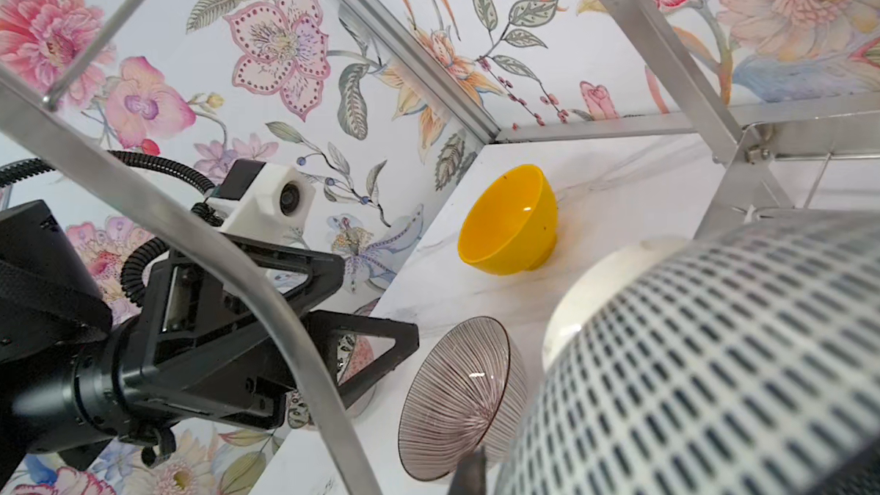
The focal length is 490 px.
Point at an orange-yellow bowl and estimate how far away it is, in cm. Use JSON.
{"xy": [508, 250], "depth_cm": 43.3}
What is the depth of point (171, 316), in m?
0.21
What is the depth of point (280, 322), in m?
0.16
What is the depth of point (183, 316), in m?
0.21
